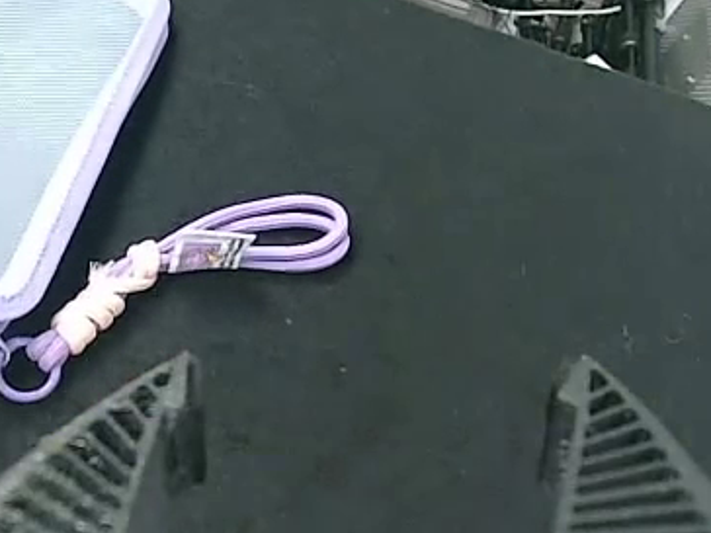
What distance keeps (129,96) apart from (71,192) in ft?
0.187

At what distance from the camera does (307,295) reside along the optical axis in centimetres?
33.7

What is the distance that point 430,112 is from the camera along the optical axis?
40.1cm

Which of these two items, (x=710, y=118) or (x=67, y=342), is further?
(x=710, y=118)

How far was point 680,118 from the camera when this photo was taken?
438mm

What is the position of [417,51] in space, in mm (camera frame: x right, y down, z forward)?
(29, -102, 419)

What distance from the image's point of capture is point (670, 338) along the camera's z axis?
0.366 meters

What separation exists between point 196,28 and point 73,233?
0.122 m

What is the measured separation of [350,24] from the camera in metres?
0.419

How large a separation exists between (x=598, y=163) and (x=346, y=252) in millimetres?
133

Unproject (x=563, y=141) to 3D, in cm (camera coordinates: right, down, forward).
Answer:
(9.4, -5.7, 41.0)

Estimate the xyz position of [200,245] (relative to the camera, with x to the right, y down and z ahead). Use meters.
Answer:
(-0.058, -0.008, 0.328)

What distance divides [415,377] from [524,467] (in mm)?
48

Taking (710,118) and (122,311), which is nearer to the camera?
(122,311)

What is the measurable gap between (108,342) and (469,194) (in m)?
0.165

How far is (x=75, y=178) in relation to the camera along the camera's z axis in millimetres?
327

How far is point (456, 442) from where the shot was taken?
1.052 ft

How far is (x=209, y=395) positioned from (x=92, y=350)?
0.044m

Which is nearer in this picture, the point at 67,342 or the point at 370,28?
the point at 67,342

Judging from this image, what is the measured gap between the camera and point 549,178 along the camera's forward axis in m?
0.397

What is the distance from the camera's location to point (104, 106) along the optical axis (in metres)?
0.352
